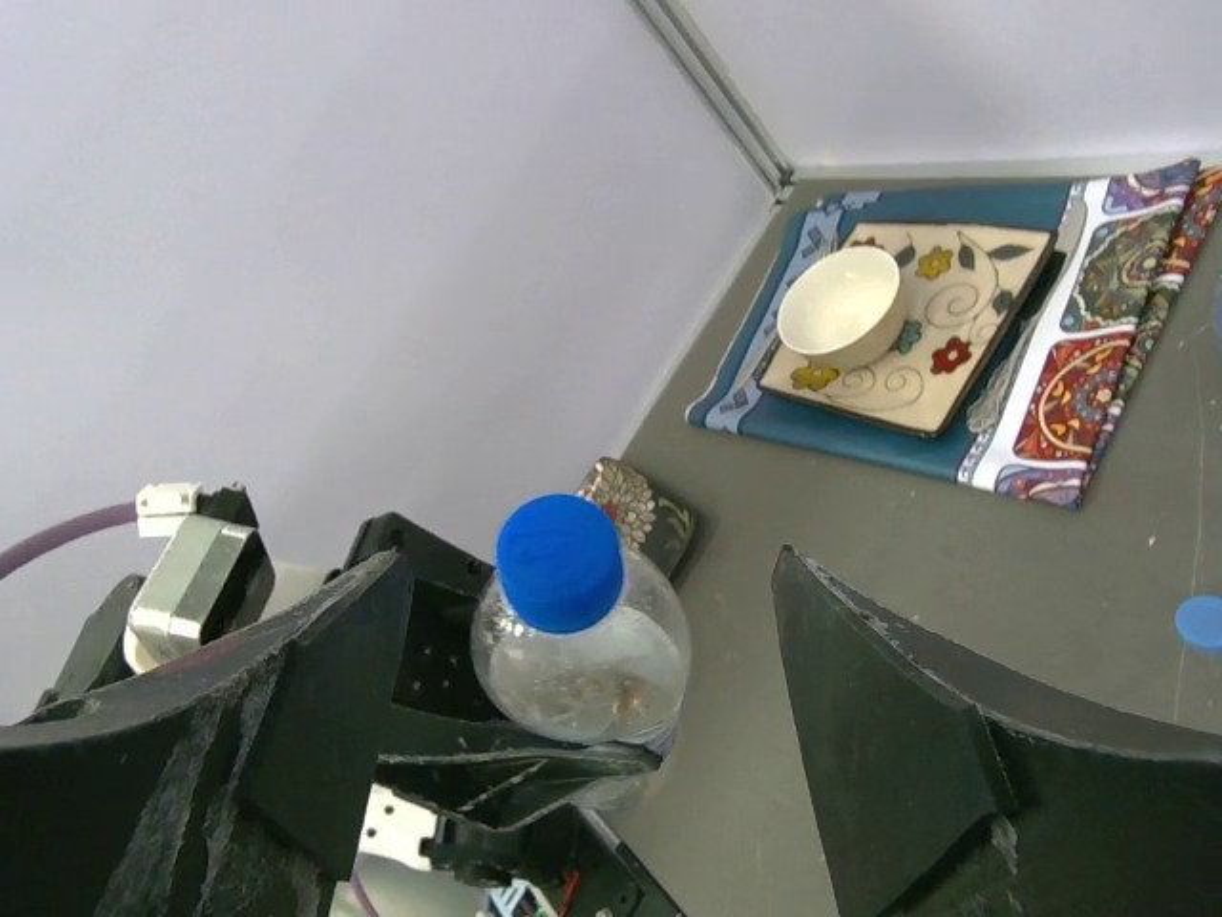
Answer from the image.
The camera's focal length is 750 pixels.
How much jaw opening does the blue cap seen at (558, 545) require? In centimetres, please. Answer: In reality, the blue cap seen at (558, 545) is 2.9 cm wide.
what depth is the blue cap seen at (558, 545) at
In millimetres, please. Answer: Looking through the camera, the blue cap seen at (558, 545) is about 172 mm away.
